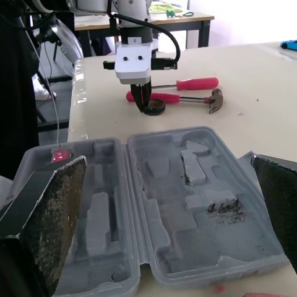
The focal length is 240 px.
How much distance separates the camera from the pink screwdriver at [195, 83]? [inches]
Roughly 18.4 inches

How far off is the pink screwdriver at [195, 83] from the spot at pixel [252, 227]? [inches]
Roughly 12.5 inches

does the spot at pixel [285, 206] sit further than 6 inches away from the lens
Nope

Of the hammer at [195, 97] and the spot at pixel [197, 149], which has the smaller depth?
The spot at pixel [197, 149]

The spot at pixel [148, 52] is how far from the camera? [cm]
Roughly 31.1 centimeters

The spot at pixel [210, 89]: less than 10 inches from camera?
Nope

